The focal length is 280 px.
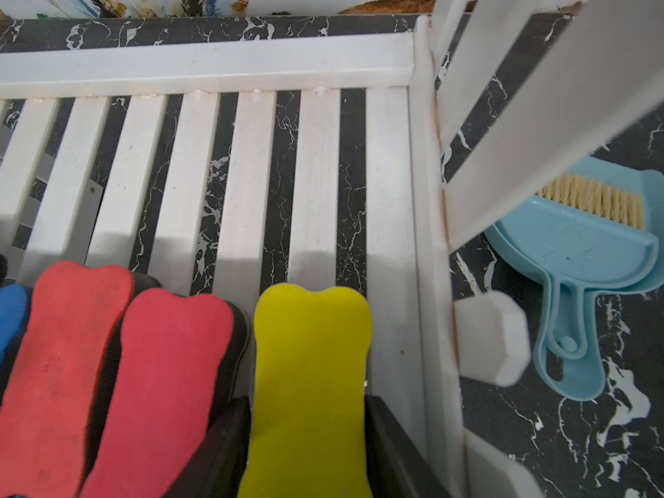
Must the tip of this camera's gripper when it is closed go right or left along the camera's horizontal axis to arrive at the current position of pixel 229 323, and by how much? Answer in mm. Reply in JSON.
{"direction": "left", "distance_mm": 26}

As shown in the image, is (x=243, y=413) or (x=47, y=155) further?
(x=47, y=155)

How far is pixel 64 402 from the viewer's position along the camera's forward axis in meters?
0.081

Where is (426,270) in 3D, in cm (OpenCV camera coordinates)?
(3.3, 0.7, 10.3)

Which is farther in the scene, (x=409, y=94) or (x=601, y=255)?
(x=601, y=255)

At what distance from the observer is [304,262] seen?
0.372 feet

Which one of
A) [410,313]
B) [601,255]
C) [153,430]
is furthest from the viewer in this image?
[601,255]

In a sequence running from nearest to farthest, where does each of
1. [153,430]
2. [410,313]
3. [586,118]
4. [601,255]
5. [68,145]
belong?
[586,118], [153,430], [410,313], [68,145], [601,255]

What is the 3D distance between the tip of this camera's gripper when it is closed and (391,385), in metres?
0.031

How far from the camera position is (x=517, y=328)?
7.0 cm

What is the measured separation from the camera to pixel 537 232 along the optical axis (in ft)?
0.782

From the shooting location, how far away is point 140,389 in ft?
0.273

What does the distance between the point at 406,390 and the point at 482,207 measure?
0.063m

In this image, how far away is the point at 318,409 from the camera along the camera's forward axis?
8.3 centimetres

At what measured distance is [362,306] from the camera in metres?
0.093

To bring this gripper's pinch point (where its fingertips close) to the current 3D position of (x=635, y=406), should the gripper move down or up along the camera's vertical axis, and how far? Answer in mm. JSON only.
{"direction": "down", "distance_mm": 54}

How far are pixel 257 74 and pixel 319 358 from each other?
0.412 ft

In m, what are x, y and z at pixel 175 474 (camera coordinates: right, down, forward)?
(-0.046, 0.062, 0.077)

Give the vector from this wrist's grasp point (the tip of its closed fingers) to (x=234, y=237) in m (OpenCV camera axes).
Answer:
(-0.034, -0.056, 0.023)

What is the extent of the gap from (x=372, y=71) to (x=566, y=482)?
280 mm

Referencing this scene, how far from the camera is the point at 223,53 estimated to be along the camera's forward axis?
13.6 centimetres

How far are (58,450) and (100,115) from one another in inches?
5.62

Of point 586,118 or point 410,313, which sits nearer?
point 586,118

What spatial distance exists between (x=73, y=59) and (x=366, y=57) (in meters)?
0.154

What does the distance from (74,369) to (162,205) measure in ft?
0.222

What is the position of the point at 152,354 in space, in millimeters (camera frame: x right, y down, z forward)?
(-59, 32, 86)

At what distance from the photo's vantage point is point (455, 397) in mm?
87
